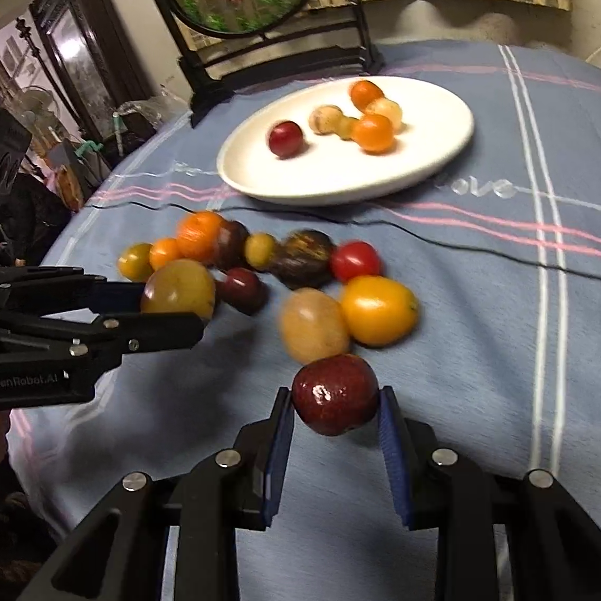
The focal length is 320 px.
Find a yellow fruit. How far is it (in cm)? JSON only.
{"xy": [378, 309], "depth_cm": 16.0}
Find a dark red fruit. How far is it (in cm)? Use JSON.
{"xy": [334, 392], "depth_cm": 10.6}
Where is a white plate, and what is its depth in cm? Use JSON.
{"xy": [331, 173], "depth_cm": 27.3}
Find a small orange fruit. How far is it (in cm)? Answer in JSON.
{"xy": [164, 251], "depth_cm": 24.6}
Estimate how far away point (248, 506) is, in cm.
6.5
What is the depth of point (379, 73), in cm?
40.7
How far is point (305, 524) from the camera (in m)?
0.14
